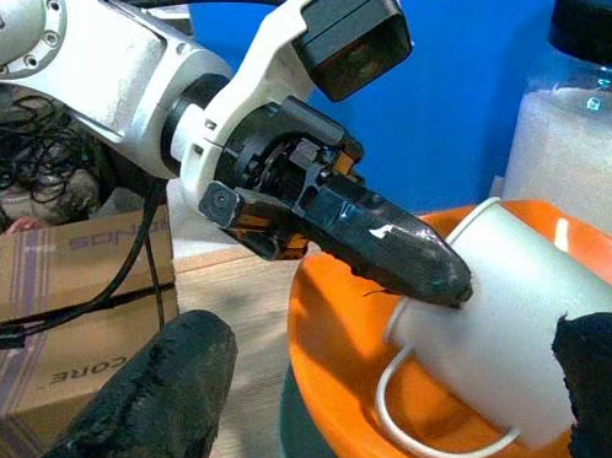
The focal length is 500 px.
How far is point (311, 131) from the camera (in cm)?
17.3
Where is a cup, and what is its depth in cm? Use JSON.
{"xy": [487, 349], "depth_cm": 18.3}
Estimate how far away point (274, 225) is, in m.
0.174
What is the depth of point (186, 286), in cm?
32.2
